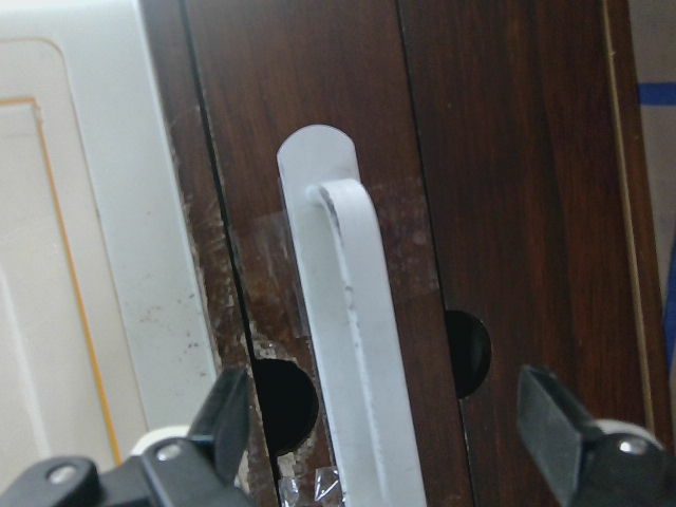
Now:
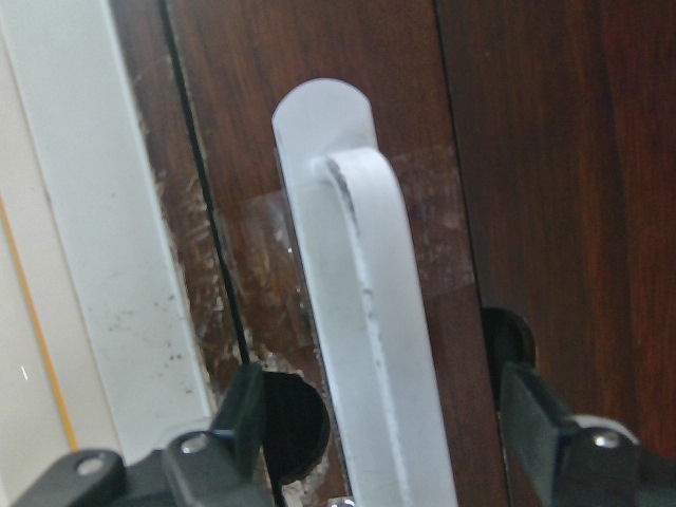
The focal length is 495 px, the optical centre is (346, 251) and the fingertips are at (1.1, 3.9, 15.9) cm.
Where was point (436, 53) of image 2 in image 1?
[408, 104]
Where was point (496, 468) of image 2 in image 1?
[459, 447]
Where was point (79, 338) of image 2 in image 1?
[117, 328]
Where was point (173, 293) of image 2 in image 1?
[193, 292]
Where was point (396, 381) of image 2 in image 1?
[372, 362]
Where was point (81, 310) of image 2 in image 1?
[119, 304]
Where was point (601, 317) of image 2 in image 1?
[547, 320]
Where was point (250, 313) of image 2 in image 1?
[255, 309]
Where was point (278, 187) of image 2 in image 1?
[280, 208]
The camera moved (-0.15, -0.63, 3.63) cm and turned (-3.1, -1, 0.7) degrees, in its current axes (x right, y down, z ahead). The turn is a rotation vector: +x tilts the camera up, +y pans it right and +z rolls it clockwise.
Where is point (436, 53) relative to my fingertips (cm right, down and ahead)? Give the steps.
Same point in image 1: (408, 104)
Lens distortion: small
Without the rotation = (408, 104) rotated by (3.1, 1, -0.7) degrees = (416, 73)
Disparity in x = 416 - 436 = -20 px
Pixels from centre = 416 - 346 = 70 px
Depth = (focal length · move right - pixels from centre · move ahead) / disparity = (495 · (-0.15) - 70 · 3.63) / (-20) = (-74.25 - 254.1) / (-20) = -328.35 / (-20) = 16.4 cm
Right of the camera = (x - centre x) · depth / focal length = (436 - 346) · 16.4 / 495 = 3.0 cm
Down from the camera = (y - centre y) · depth / focal length = (53 - 251) · 16.4 / 495 = -6.6 cm
Offset = (right, down, depth) - fingertips = (3.0, -6.6, 16.4) - (1.1, 3.9, 15.9) = (1.9, -10.5, 0.5) cm
Between the fingers? no
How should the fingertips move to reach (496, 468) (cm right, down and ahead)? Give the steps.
Same point in image 1: (459, 447)
Lens distortion: small
Without the rotation = (459, 447) rotated by (3.1, 1, -0.7) degrees = (468, 416)
Disparity in y = 416 - 468 = -52 px
Pixels from centre = 416 - 251 = 165 px
Depth = (focal length · move down - pixels from centre · move ahead) / disparity = (495 · (-0.63) - 165 · 3.63) / (-52) = (-311.85 - 598.95) / (-52) = -910.8 / (-52) = 17.5 cm
Right of the camera = (x - centre x) · depth / focal length = (496 - 346) · 17.5 / 495 = 5.3 cm
Down from the camera = (y - centre y) · depth / focal length = (468 - 251) · 17.5 / 495 = 7.7 cm
Offset = (right, down, depth) - fingertips = (5.3, 7.7, 17.5) - (1.1, 3.9, 15.9) = (4.2, 3.8, 1.6) cm
Between the fingers? no
